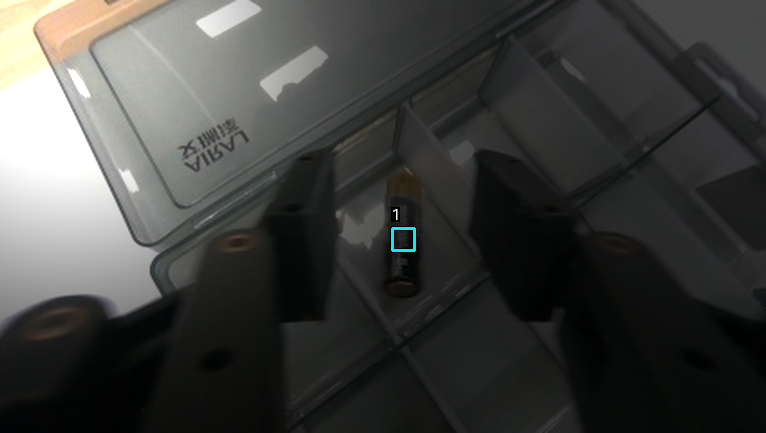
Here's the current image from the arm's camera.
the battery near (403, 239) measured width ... 13 millimeters
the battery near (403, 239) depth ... 147 millimeters
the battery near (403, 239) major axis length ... 49 millimeters
